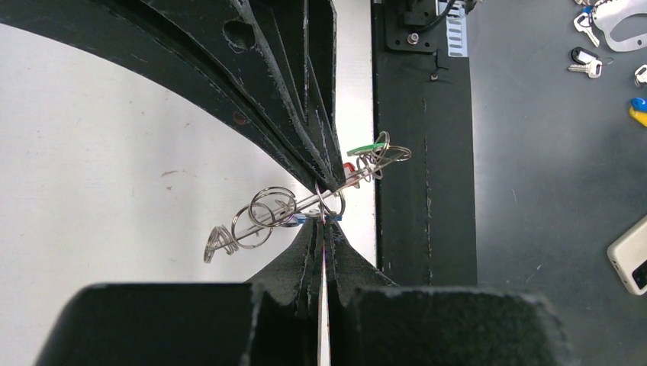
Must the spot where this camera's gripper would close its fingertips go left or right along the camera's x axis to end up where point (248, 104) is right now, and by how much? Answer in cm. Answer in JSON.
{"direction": "left", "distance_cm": 2.6}

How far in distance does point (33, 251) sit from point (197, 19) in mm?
379

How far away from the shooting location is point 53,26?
0.276 ft

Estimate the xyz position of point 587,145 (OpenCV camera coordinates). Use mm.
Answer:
(371, -58, 466)

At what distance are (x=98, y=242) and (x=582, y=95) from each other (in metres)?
0.65

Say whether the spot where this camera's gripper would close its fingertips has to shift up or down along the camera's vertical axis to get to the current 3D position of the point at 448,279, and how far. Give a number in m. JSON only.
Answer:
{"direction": "down", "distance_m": 0.099}

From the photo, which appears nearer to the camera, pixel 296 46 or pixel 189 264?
pixel 296 46

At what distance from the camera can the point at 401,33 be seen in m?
0.41

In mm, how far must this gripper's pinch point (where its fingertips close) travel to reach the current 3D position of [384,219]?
265

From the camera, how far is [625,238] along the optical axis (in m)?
0.46

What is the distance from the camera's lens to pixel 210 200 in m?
0.37

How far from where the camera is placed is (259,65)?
0.340ft

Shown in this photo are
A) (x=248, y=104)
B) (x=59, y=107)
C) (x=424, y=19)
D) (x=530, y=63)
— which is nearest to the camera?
(x=248, y=104)

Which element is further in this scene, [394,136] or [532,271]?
[532,271]

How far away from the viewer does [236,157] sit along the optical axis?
1.230 feet

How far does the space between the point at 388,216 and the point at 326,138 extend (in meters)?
0.28

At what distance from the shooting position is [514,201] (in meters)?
0.44

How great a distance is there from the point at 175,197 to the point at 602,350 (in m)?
0.60

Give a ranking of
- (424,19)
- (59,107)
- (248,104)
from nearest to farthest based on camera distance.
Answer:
(248,104) < (59,107) < (424,19)

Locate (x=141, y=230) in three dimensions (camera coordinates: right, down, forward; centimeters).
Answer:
(-20.0, 4.8, 35.3)

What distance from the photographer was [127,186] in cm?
35.3

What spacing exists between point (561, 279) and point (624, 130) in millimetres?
241

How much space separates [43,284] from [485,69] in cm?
57.4

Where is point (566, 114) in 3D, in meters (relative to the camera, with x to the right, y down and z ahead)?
(0.337, -0.100, 0.462)

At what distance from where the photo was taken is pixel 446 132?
424mm

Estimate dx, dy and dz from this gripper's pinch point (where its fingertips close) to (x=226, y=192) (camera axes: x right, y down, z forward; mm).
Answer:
(-112, -11, 222)

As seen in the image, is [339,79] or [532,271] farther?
[532,271]
